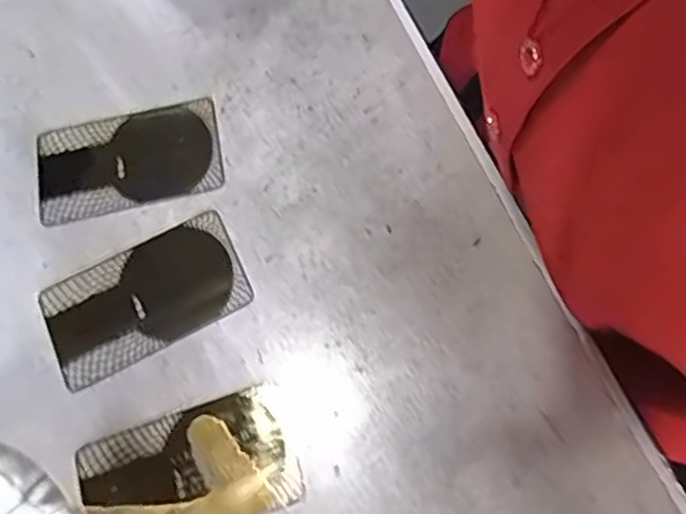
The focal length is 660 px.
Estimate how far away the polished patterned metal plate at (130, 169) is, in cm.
31.9
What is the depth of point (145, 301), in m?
0.295
